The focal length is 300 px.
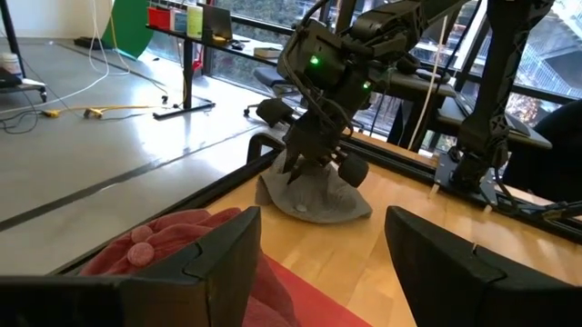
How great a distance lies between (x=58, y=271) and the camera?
289 millimetres

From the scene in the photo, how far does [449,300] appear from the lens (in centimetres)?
6.6

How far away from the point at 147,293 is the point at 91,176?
214.0 cm

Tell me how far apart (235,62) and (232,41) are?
5.187ft

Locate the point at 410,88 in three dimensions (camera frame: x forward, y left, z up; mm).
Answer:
(970, -386, 256)

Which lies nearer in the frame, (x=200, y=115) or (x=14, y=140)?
(x=14, y=140)

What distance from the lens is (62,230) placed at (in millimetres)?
1396

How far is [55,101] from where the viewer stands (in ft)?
8.476

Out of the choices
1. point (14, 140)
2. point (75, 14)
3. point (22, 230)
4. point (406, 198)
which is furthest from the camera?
point (75, 14)

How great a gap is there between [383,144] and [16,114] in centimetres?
281.5

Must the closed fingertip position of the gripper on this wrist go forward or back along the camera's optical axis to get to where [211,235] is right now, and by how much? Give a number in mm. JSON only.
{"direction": "back", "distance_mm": 33}

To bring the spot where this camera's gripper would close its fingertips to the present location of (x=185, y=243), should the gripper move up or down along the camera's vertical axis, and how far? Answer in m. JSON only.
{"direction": "down", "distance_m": 0.042}

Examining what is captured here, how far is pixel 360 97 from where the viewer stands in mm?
407

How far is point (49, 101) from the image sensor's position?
8.413 feet

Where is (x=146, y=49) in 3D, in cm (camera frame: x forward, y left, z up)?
(422.2, 212.1, 168.4)

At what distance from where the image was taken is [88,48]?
4.111 meters

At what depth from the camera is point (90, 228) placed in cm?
144.2

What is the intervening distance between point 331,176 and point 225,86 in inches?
148.73

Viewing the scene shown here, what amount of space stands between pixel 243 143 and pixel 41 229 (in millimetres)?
1540

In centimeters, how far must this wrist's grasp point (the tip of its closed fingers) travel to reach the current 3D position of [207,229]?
16.2

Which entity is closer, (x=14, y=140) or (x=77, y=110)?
(x=14, y=140)

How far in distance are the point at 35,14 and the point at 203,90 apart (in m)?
2.138

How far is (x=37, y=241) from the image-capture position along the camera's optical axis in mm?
1313

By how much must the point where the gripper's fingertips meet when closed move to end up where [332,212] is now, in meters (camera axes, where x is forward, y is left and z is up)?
(0.375, -0.053, -0.057)

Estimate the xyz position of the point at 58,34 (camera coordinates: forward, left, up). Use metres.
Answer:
(3.729, 3.008, 1.689)

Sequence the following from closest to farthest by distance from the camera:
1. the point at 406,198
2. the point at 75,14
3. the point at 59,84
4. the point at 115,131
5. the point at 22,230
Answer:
the point at 406,198 < the point at 22,230 < the point at 115,131 < the point at 59,84 < the point at 75,14

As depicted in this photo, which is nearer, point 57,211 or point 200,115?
point 57,211
